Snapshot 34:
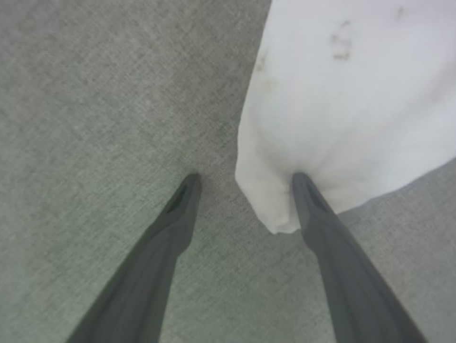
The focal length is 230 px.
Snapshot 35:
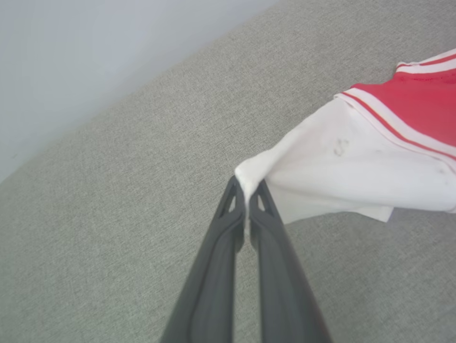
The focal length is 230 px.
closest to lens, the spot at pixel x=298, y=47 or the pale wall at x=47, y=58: the spot at pixel x=298, y=47
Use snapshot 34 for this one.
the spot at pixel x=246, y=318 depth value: 11.5 cm
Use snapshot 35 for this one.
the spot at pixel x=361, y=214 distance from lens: 15.7 cm
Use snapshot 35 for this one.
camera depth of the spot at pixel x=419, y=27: 19.7 cm
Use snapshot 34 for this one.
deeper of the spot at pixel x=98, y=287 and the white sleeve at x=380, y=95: the spot at pixel x=98, y=287
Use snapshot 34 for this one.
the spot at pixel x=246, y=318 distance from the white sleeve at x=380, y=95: 11.8 cm
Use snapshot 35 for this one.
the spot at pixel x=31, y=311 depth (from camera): 22.3 cm
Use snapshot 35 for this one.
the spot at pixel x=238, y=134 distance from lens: 21.6 cm
